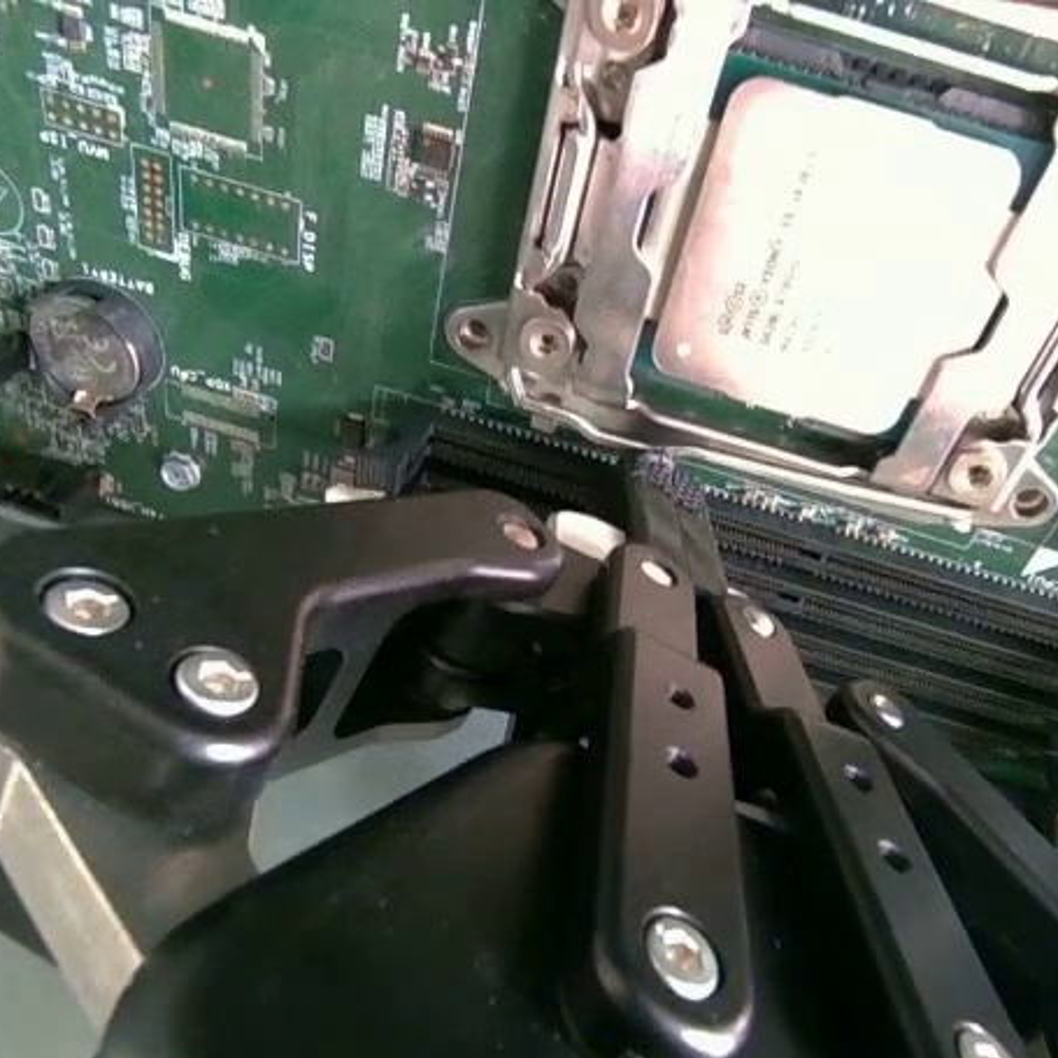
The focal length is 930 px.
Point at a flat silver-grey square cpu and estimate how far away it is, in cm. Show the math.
Position in the image: (859, 259)
Endpoints: (798, 416), (888, 109)
Apparent size = sqrt((888 - 798)^2 + (416 - 109)^2) = 320 px
Physical size ≈ 4.3 cm
Depth = focal length * physical size / apparent size = 930 * 4.3 / 320 = 12.5 cm
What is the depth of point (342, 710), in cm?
10.7
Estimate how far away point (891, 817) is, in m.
0.092
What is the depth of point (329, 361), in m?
0.158
